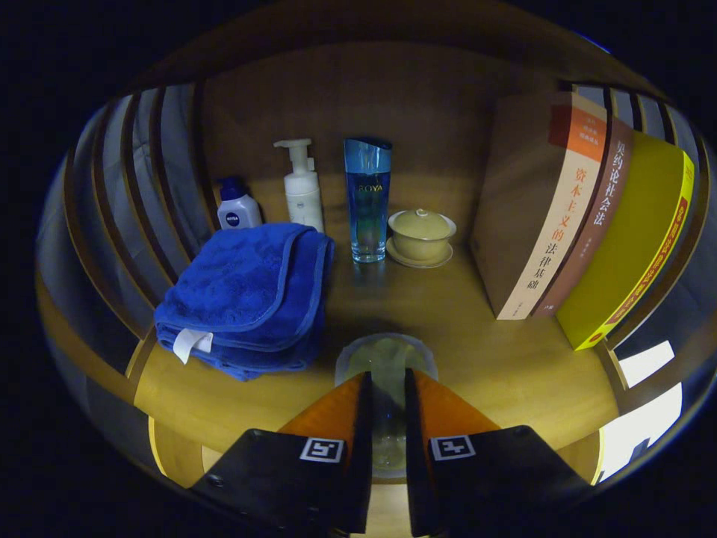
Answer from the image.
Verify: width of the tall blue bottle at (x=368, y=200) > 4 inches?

no

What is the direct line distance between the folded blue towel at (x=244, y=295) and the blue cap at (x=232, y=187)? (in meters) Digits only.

0.212

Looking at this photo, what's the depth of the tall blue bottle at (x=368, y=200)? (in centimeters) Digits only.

27.7

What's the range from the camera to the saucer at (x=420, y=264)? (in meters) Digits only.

0.320

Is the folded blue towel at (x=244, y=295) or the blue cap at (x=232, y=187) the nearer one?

folded blue towel

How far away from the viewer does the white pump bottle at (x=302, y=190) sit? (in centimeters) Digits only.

28.7

